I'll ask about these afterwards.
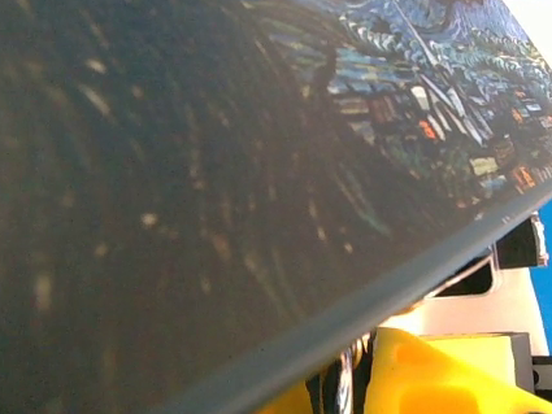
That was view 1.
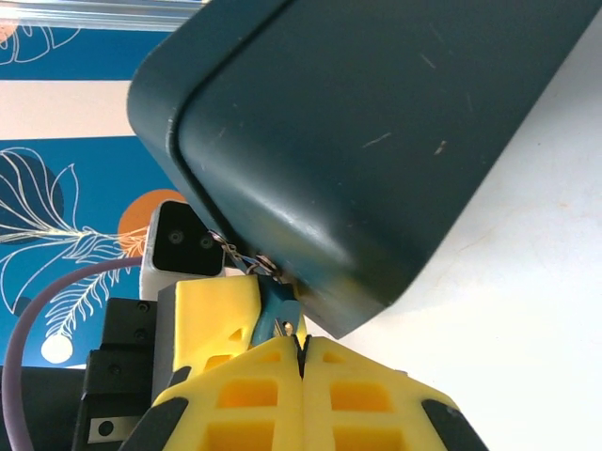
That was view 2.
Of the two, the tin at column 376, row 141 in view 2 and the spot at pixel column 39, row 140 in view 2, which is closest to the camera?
the tin at column 376, row 141 in view 2

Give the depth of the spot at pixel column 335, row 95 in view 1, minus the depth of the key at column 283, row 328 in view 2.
-59 mm

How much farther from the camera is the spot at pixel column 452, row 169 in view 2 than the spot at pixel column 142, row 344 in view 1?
30 mm

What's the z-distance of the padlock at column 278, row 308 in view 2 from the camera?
about 127 mm

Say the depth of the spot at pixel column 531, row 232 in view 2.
about 186 mm

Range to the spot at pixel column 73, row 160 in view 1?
about 47 mm

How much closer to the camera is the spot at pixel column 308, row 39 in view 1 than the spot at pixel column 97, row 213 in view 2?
606 mm

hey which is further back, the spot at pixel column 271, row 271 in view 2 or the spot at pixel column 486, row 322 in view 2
the spot at pixel column 486, row 322 in view 2

